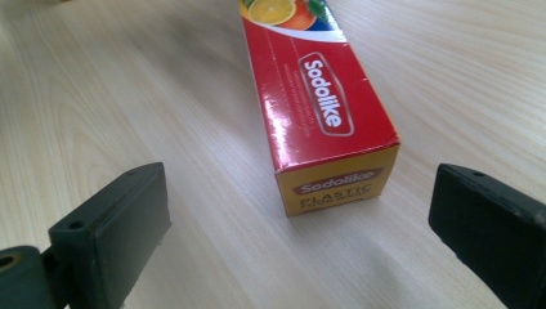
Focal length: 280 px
Prompt: Find the depth of point (263, 16).
a) 300 millimeters
b) 559 millimeters
c) 161 millimeters
d) 1041 millimeters
Response: c

Prompt: Work out how far point (471, 68) is from the camera's viewpoint.
a) 119 millimeters
b) 187 millimeters
c) 293 millimeters
Response: b

Prompt: Tell me which of point (115, 32) and point (63, 188) sits nearer to the lens.
a) point (63, 188)
b) point (115, 32)
Response: a

Prompt: Would point (537, 196) be more than 200 millimeters from the camera in this shot?
a) No
b) Yes
Response: a

Prompt: For my depth test, please say which of point (113, 95) and point (65, 213) is the farther object.
a) point (65, 213)
b) point (113, 95)
Response: b

